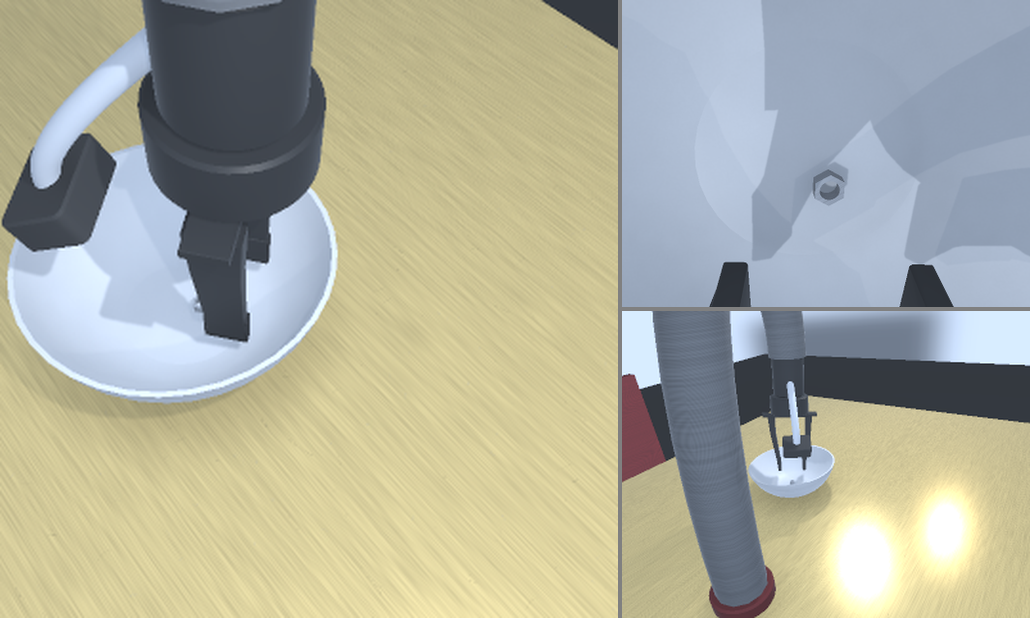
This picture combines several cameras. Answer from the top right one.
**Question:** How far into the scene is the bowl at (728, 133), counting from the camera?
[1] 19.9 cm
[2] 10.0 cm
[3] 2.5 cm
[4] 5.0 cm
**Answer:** [2]

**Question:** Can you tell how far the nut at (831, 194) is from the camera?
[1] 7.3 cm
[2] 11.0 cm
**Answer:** [2]

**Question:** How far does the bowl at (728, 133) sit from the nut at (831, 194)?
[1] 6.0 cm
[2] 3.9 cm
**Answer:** [2]

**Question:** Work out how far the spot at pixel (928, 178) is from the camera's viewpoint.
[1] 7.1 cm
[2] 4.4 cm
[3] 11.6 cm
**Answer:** [3]

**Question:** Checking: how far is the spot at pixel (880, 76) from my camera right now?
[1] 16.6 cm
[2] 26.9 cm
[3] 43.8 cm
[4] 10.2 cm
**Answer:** [4]

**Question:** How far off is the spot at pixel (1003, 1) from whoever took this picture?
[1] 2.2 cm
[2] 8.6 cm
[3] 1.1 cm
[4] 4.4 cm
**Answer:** [2]

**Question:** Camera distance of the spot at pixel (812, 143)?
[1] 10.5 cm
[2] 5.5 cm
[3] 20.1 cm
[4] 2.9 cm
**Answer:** [1]

